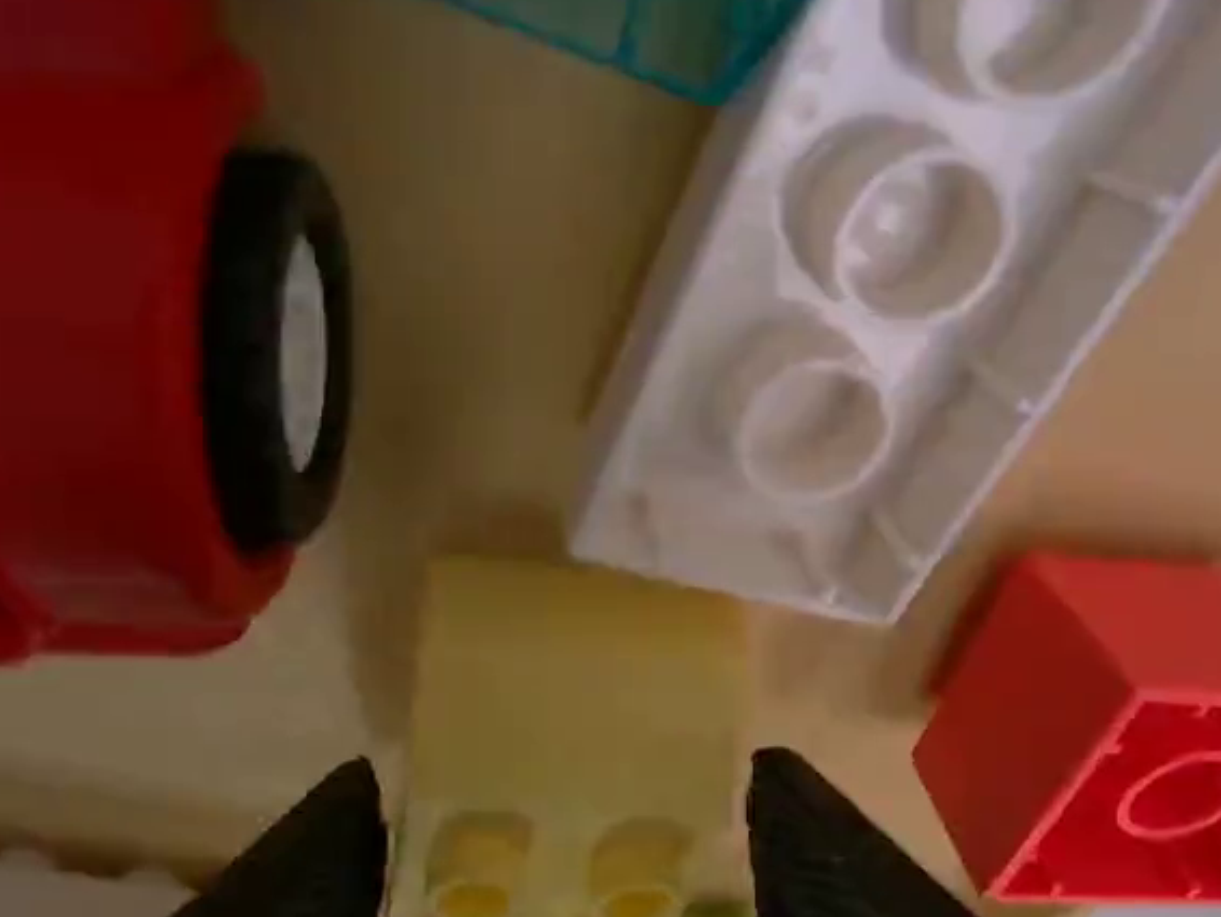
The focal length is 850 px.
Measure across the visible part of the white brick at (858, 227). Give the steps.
True span: about 3.3 cm
Edge pixels: (717, 124), (1069, 381)
Span in the image = sqrt((1069 - 717)^2 + (381 - 124)^2) = 436 px
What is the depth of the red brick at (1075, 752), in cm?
8.9
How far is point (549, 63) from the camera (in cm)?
6.3
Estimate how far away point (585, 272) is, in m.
0.07
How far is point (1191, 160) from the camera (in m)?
0.06
